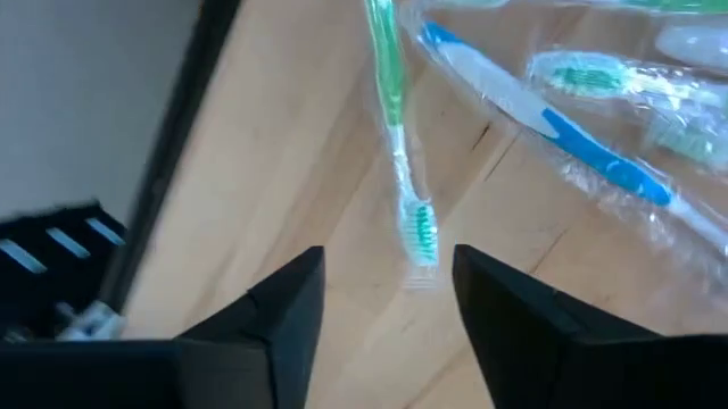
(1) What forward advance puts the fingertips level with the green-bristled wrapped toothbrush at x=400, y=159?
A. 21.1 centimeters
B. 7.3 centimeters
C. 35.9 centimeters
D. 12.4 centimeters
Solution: B.
